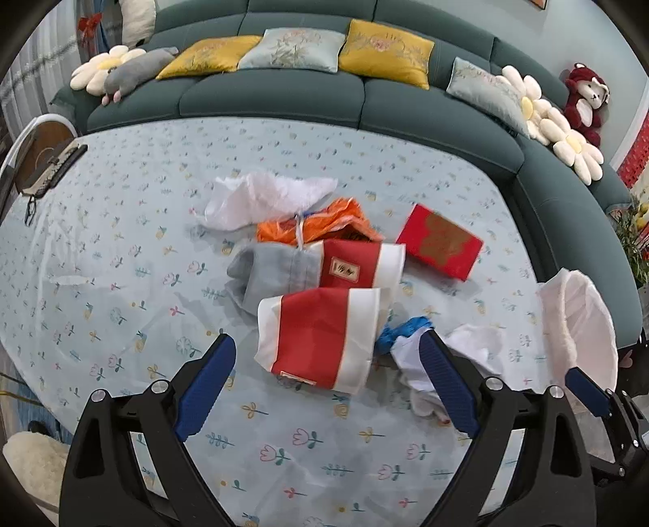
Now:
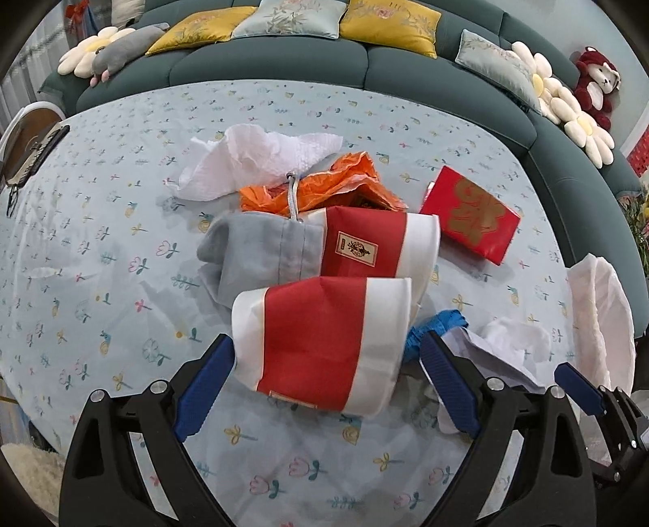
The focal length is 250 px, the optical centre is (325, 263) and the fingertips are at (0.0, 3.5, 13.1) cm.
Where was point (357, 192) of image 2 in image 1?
[347, 228]
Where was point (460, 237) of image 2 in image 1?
[430, 260]
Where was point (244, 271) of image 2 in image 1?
[264, 284]
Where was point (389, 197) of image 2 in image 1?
[370, 231]
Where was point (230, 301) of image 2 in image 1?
[253, 306]
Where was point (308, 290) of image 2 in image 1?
[310, 297]
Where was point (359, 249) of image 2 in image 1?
[346, 270]
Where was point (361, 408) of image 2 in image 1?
[346, 387]
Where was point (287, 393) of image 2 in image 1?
[294, 373]
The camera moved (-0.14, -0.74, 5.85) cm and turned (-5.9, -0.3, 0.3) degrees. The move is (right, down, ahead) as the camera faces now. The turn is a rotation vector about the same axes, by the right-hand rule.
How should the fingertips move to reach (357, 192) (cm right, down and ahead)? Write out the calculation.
In image 1: (347, 228)
Lens distortion: too large to triangulate
Estimated depth: about 14.8 cm
Right of the camera = (x - centre x) * depth / focal length = (357 - 325) * 14.8 / 250 = 1.9 cm
Down from the camera = (y - centre y) * depth / focal length = (192 - 263) * 14.8 / 250 = -4.2 cm
From the fingertips = (right, down, depth) - fingertips = (1.9, -4.2, 14.8) - (0.0, 3.5, 13.1) = (1.9, -7.7, 1.7) cm
Would closing now pinch that exact spot? no
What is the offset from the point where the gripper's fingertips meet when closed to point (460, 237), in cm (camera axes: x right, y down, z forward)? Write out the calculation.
In image 1: (430, 260)
Lens distortion: too large to triangulate
Estimated depth: about 18.5 cm
Right of the camera: about 11.2 cm
Down from the camera: about -2.1 cm
From the fingertips = (right, down, depth) - fingertips = (11.2, -2.1, 18.5) - (0.0, 3.5, 13.1) = (11.2, -5.6, 5.4) cm
Would closing now pinch that exact spot? no
